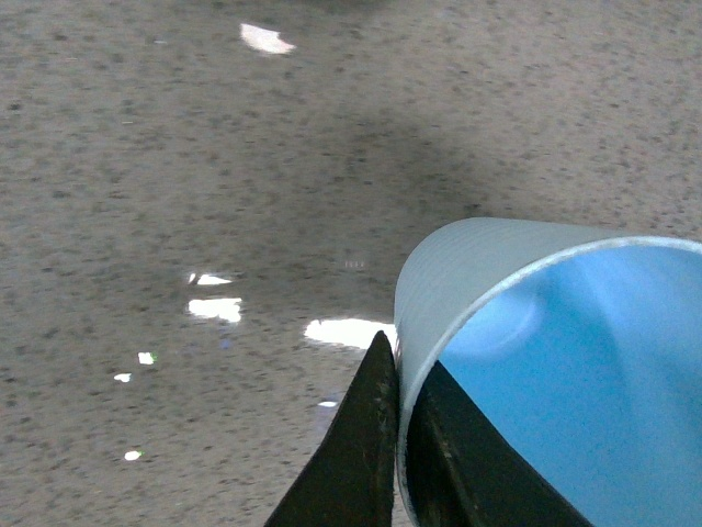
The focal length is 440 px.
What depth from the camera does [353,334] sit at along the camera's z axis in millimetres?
181

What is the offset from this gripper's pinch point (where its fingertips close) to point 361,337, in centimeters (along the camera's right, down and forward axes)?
(-0.6, 1.0, 8.0)

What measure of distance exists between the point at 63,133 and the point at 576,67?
0.662 feet

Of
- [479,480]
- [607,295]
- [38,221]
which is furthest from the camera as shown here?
[38,221]

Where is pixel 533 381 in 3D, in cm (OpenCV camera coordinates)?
(6.3, 3.8, 14.9)

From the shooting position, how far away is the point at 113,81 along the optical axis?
15.4cm

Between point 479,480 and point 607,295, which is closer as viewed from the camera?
point 479,480

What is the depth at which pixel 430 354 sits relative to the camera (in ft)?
0.24

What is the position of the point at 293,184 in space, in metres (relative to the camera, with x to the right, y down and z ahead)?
(-0.022, -0.033, 0.169)

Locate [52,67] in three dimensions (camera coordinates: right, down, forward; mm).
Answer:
(-103, -70, 150)

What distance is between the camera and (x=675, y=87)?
0.625ft

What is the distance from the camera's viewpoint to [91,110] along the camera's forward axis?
0.504 feet

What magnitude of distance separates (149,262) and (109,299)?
0.02m

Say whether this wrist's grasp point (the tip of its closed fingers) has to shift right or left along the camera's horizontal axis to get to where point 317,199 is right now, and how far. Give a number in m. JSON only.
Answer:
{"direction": "left", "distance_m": 0.023}

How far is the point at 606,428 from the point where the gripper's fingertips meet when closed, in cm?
7.1

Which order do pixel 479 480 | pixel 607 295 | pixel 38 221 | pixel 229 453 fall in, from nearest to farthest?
pixel 479 480
pixel 607 295
pixel 38 221
pixel 229 453

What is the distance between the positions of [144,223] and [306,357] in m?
0.08

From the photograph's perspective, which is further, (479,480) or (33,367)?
(33,367)

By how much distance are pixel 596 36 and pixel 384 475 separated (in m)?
0.20

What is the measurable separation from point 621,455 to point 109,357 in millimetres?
172

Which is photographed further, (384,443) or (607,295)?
(607,295)

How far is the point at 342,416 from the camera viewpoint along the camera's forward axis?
73 millimetres

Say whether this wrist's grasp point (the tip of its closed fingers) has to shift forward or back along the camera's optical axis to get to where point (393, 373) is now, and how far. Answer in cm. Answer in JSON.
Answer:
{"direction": "back", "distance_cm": 2.0}

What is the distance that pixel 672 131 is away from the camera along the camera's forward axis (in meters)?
0.19

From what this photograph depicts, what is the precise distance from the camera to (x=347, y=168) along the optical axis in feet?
0.56

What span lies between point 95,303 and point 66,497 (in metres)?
0.08

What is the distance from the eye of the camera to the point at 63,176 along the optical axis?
15.5cm
